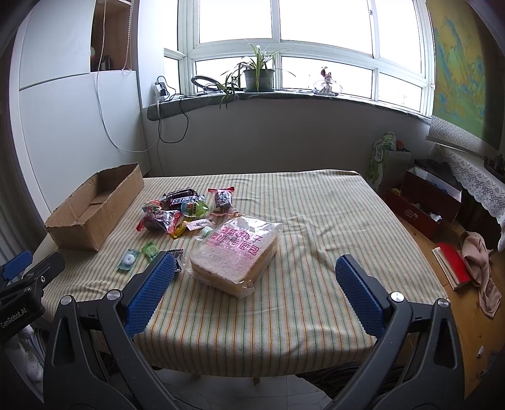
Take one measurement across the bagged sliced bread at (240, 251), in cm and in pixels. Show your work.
Physical span ≈ 8.5 cm
Opposite edges: (210, 234), (266, 266)
Apparent span = √((266 − 210)² + (266 − 234)²) = 64 px
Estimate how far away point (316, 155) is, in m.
0.856
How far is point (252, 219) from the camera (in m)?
0.269
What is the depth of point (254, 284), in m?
0.226
